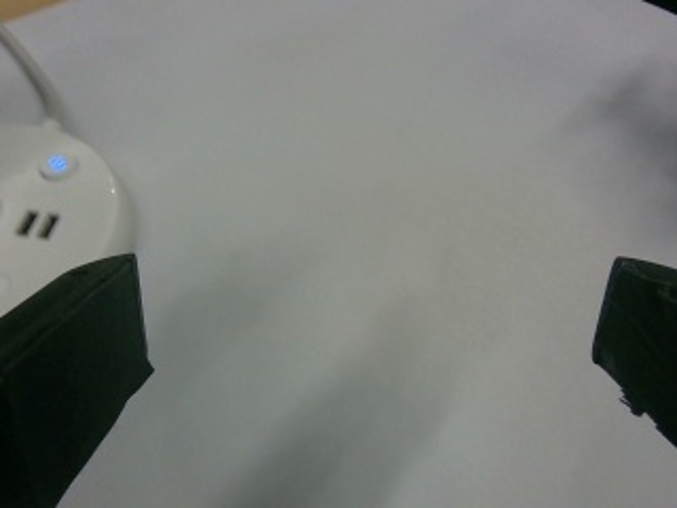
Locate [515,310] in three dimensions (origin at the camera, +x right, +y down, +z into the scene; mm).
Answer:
(89, 28, 235)

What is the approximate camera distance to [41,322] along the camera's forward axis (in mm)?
64

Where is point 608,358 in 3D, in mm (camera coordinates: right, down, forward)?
(49, 19, 85)

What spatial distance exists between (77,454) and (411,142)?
10.27 inches

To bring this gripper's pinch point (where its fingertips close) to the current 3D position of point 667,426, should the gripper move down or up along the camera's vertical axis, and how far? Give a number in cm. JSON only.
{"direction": "down", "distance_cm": 2.0}

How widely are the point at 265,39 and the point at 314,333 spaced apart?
0.757ft

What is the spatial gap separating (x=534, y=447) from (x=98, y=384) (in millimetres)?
186

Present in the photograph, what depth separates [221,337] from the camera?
0.667 ft

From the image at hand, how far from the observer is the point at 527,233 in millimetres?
264

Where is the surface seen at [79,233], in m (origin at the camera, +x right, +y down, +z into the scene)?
(-0.108, -0.008, 0.187)

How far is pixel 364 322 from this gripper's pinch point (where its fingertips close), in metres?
0.107

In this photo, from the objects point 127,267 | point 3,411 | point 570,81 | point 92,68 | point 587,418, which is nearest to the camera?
point 3,411

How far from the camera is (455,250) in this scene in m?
0.250

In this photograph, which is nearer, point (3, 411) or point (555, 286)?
point (3, 411)

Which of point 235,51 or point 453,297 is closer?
point 453,297

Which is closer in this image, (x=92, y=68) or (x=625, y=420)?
(x=625, y=420)

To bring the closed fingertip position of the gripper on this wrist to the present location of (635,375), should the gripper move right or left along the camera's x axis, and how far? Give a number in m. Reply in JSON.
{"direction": "right", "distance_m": 0.044}

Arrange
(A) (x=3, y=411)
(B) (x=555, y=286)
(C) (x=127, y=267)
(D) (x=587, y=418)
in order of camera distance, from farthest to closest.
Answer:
(B) (x=555, y=286) → (D) (x=587, y=418) → (C) (x=127, y=267) → (A) (x=3, y=411)

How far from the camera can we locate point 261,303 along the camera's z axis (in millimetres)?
215

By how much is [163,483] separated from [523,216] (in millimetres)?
228

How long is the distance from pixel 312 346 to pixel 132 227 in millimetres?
99

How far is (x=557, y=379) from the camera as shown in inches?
8.53

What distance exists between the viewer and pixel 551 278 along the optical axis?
0.818 ft

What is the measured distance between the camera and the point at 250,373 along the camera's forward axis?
0.646 ft

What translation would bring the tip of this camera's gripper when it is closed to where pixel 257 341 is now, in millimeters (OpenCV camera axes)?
(-43, 32, 91)

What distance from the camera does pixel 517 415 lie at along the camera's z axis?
20.4cm

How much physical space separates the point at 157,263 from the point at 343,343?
3.82 inches
